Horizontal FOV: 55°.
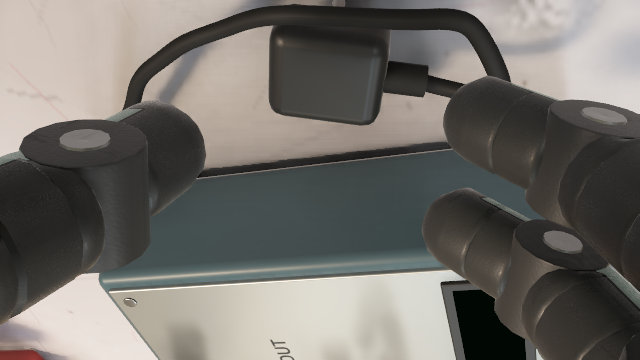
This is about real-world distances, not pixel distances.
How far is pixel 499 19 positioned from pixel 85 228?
173mm

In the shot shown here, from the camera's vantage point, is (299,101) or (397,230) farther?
(397,230)

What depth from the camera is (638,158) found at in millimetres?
106

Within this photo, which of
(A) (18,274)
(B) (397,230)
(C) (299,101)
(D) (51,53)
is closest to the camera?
(A) (18,274)

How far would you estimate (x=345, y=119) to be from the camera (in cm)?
21.4

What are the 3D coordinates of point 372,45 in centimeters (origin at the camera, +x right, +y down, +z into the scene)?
(1.7, -4.3, 19.4)

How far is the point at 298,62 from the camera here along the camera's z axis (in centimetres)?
20.0

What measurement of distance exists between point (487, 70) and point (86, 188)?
0.120 m

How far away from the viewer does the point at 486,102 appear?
136 mm

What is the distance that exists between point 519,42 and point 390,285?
0.104m

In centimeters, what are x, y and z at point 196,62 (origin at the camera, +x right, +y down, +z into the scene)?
(-5.2, -4.9, 25.7)

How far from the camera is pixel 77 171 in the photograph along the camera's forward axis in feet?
0.370

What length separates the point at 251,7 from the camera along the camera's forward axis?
236 mm

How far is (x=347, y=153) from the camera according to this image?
0.919ft

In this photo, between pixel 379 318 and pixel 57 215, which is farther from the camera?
pixel 379 318

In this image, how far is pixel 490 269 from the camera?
142 mm

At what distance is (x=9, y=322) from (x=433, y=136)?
0.330 m

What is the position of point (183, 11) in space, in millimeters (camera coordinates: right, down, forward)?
(-54, -67, 241)

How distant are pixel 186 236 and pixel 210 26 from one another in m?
0.097

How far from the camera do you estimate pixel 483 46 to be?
175 mm

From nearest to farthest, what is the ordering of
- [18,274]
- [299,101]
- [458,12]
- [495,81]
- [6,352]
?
[18,274]
[495,81]
[458,12]
[299,101]
[6,352]

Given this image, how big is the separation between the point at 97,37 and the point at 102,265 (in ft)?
0.524

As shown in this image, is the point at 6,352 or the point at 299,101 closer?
the point at 299,101
